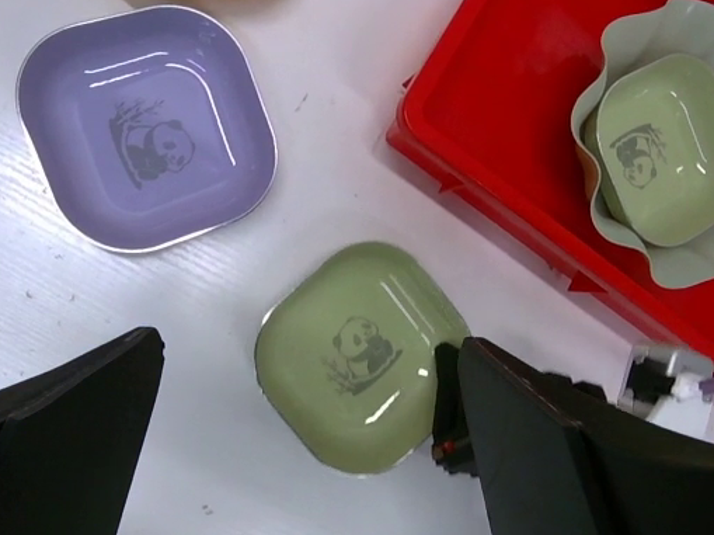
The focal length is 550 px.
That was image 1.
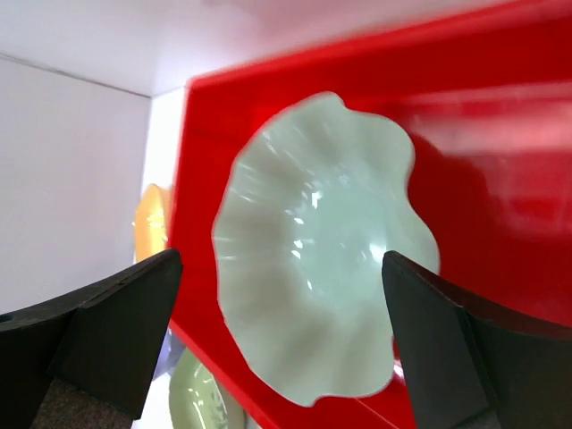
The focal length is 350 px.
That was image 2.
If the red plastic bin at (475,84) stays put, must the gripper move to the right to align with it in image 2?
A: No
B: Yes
B: Yes
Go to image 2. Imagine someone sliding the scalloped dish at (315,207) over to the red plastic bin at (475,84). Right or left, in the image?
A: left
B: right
B: right
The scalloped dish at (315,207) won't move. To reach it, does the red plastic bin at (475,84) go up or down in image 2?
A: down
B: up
A: down
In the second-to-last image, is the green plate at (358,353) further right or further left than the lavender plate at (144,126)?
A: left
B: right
B: right
